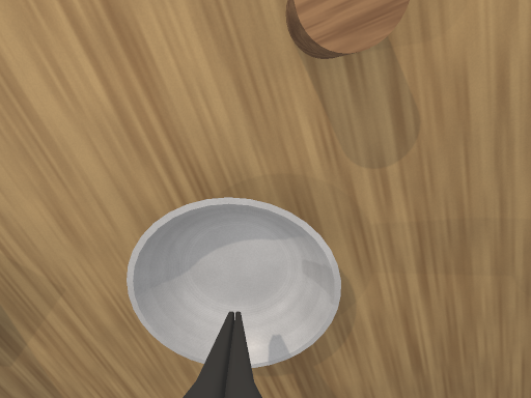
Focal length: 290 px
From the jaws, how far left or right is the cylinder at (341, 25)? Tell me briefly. Best guess: 36 mm right.
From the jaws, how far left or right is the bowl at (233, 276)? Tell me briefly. Best guess: 5 mm left.
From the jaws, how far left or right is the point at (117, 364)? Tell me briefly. Best guess: 87 mm left.
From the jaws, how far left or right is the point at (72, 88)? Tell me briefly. Best guess: 73 mm left.
